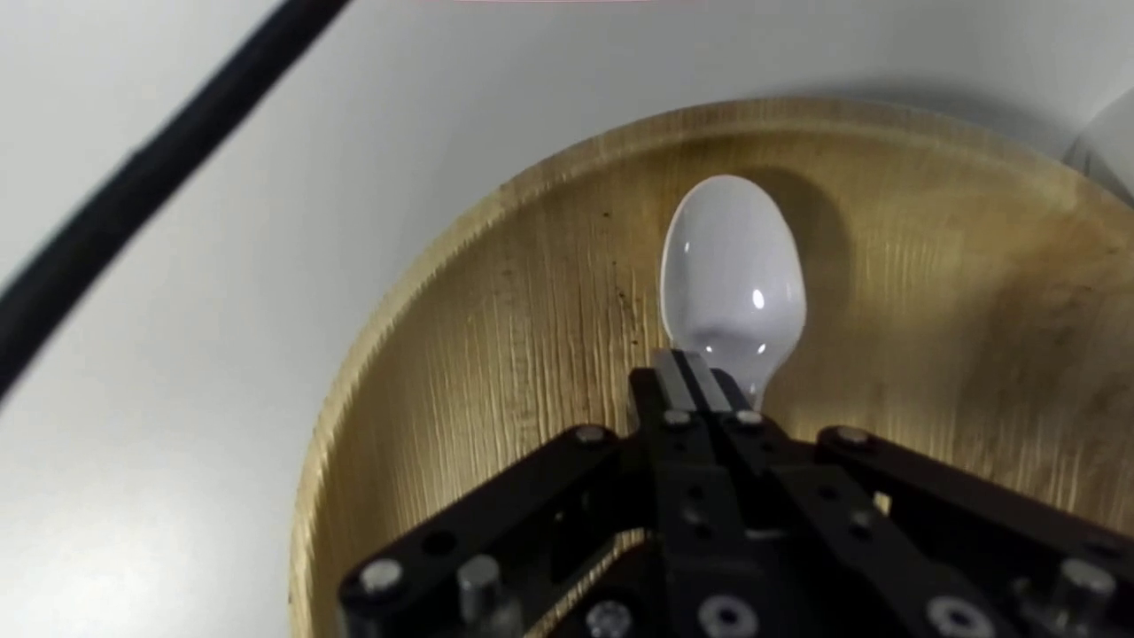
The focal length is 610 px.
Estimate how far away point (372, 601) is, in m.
0.081
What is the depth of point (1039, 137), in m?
0.170
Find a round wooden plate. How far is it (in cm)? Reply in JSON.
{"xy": [496, 354], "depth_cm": 18.2}
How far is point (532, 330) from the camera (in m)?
0.181
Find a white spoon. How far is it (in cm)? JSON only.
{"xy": [734, 267], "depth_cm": 16.9}
